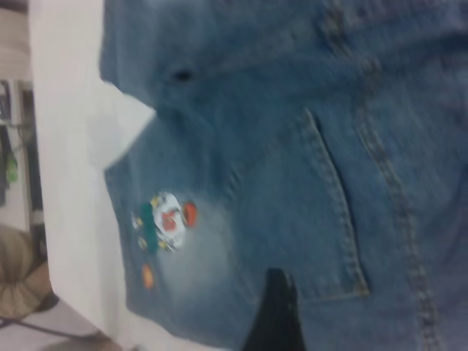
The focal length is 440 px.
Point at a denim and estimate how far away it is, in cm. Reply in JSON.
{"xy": [309, 127], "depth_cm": 27.2}
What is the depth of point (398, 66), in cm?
22.1
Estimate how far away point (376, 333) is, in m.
0.25
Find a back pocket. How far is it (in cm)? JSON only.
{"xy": [291, 222], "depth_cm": 29.5}
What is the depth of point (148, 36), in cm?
40.8
